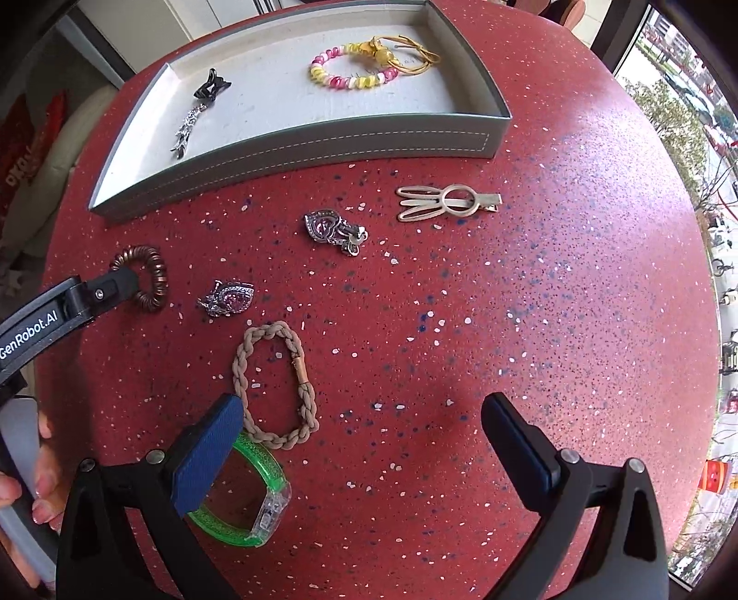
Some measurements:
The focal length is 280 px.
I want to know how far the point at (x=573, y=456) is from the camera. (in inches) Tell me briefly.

Somewhere near 2.4 inches.

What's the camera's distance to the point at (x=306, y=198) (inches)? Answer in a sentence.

The depth is 5.7 inches.

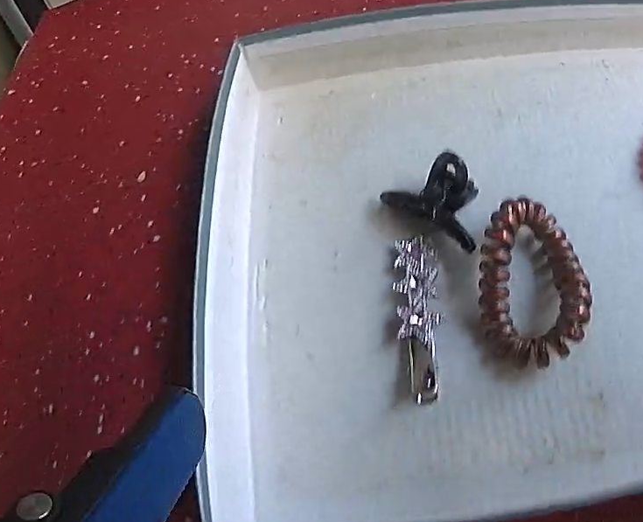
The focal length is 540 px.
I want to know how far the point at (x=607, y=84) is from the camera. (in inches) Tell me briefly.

Somewhere near 8.7 inches.

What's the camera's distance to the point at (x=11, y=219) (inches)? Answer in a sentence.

The depth is 10.8 inches.

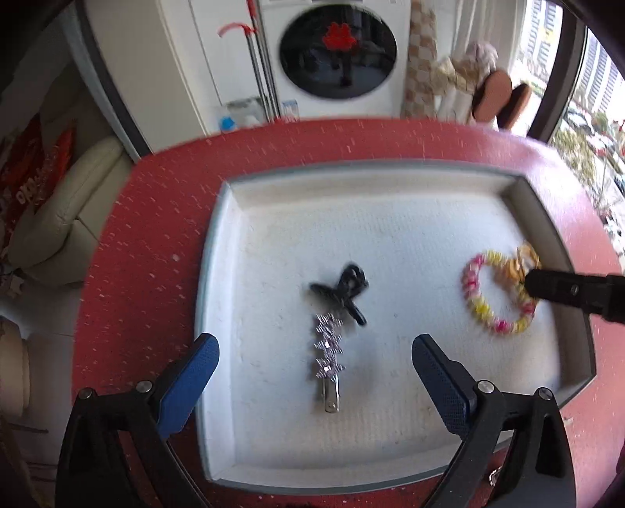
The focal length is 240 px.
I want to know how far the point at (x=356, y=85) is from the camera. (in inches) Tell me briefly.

Somewhere near 32.7 inches.

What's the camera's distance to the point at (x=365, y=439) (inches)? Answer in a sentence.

The depth is 4.5 inches.

